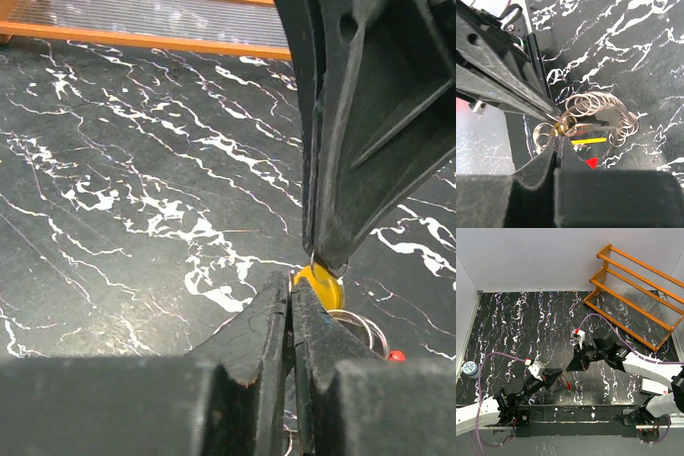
Need depth of the point at (389, 208) from the camera.
=> 6.0 in
i need the depth for the point at (411, 213)
=> 15.1 in
what's the gap in depth from the point at (394, 148) to the point at (455, 229)
=> 8.7 in
Please estimate how far the point at (411, 213) lies from the point at (341, 23).
=> 11.3 in
